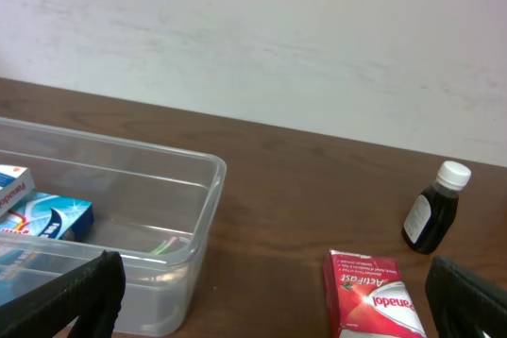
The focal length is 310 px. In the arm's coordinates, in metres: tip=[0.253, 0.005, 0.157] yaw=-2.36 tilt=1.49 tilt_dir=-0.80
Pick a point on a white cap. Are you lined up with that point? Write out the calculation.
White cap: at (454, 173)
Going straight down, the gripper lands: below the image
Offset right in the image ≈ 0.199 m
Offset up in the image ≈ 0.214 m
Image right, in the arm's axes = (cos(yaw), sin(yaw)) = (cos(-2.36), sin(-2.36)) = (-0.710, -0.704)
Image up, in the arm's axes = (-sin(yaw), cos(yaw)) = (0.704, -0.710)
Move = offset right · image right + offset up · image up = 0.199 · (-0.710, -0.704) + 0.214 · (0.704, -0.710) = (0.009, -0.292) m
Target = tip + move = (0.253, 0.005) + (0.009, -0.292) = (0.262, -0.287) m
Length of the move = √(0.009² + (-0.292)²) = 0.292 m
Lined up (within 0.02 m)? 0.292 ≥ 0.02, so no
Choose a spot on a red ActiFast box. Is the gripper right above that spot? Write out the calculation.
Red ActiFast box: at (370, 308)
Going straight down, the gripper lands: below the image
Offset right in the image ≈ 0.097 m
Offset up in the image ≈ 0.097 m
Image right, in the arm's axes = (cos(yaw), sin(yaw)) = (cos(-2.36), sin(-2.36)) = (-0.710, -0.704)
Image up, in the arm's axes = (-sin(yaw), cos(yaw)) = (0.704, -0.710)
Move = offset right · image right + offset up · image up = 0.097 · (-0.710, -0.704) + 0.097 · (0.704, -0.710) = (-0.001, -0.137) m
Target = tip + move = (0.253, 0.005) + (-0.001, -0.137) = (0.252, -0.132) m
Length of the move = √((-0.001)² + (-0.137)²) = 0.137 m
Lined up (within 0.02 m)? 0.137 ≥ 0.02, so no
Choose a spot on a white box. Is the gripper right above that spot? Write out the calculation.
White box: at (4, 181)
Going straight down, the gripper lands: below the image
Offset right in the image ≈ -0.225 m
Offset up in the image ≈ 0.156 m
Image right, in the arm's axes = (cos(yaw), sin(yaw)) = (cos(-2.36), sin(-2.36)) = (-0.710, -0.704)
Image up, in the arm's axes = (-sin(yaw), cos(yaw)) = (0.704, -0.710)
Move = offset right · image right + offset up · image up = -0.225 · (-0.710, -0.704) + 0.156 · (0.704, -0.710) = (0.270, 0.048) m
Target = tip + move = (0.253, 0.005) + (0.270, 0.048) = (0.523, 0.053) m
Length of the move = √(0.270² + 0.048²) = 0.274 m
Lined up (within 0.02 m)? 0.274 ≥ 0.02, so no
